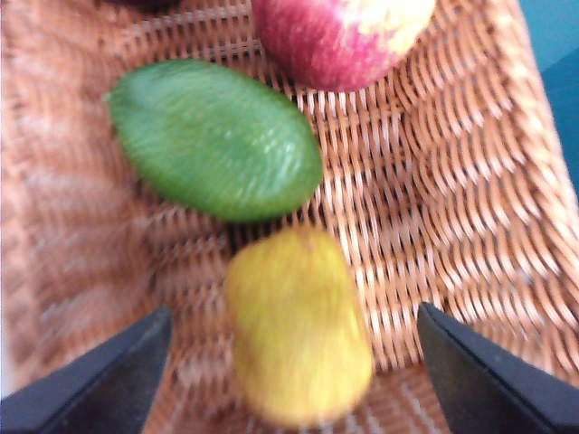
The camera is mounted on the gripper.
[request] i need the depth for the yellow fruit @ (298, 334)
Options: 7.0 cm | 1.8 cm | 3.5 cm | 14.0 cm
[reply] 14.0 cm
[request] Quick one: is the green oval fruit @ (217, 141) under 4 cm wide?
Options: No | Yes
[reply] No
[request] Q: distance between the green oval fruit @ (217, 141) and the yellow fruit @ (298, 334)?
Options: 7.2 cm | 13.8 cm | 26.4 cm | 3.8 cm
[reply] 7.2 cm
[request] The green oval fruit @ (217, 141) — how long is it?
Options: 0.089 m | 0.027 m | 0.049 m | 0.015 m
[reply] 0.089 m
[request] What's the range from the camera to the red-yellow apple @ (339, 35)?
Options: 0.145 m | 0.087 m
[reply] 0.145 m
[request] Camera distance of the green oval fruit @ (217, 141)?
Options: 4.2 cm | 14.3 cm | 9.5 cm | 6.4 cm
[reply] 14.3 cm
